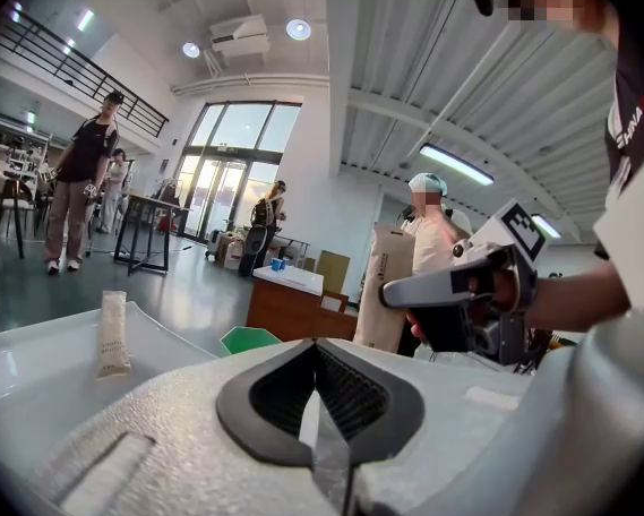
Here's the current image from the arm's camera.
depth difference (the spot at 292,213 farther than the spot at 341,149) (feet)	3
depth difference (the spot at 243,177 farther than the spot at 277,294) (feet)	9
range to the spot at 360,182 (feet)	11
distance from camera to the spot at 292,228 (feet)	11
